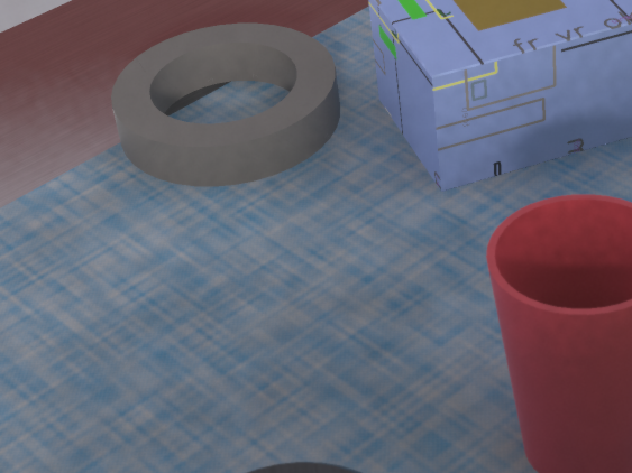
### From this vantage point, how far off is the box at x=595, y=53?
73.4 cm

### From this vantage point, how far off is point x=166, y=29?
90.5 cm

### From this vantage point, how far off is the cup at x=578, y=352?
54.2 cm

